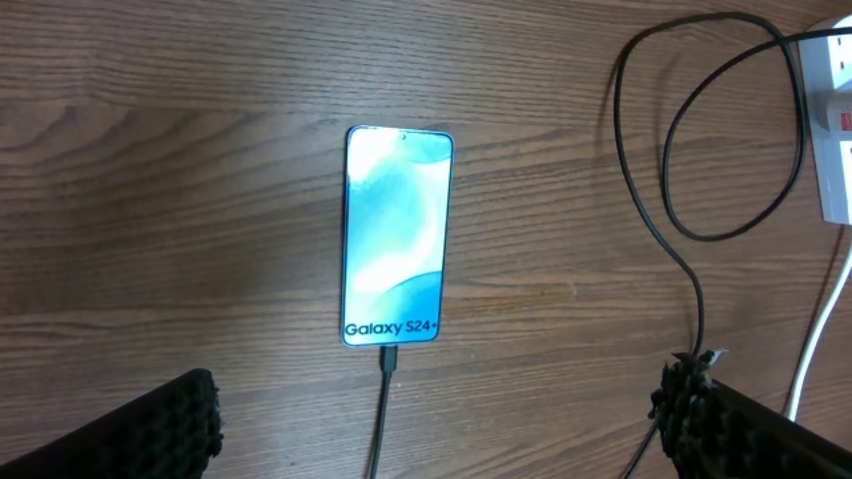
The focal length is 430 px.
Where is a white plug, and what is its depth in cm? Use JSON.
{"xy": [823, 52], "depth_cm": 38.6}
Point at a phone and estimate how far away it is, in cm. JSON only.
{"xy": [397, 159], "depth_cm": 29.9}
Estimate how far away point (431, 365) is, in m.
0.352
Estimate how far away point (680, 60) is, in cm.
36.6
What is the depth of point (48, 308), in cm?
26.0
